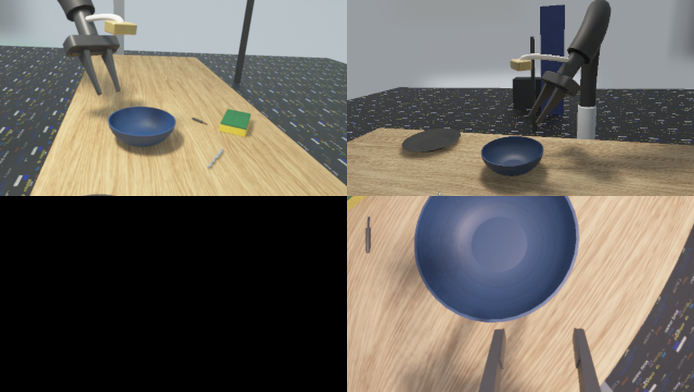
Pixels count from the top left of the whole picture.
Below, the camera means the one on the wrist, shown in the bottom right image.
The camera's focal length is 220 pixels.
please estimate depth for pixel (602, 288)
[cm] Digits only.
25.4
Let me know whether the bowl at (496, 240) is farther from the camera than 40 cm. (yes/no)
no
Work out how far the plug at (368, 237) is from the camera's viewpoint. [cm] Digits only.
25.3
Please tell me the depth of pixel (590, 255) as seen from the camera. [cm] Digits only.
25.2
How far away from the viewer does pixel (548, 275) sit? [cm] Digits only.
23.0
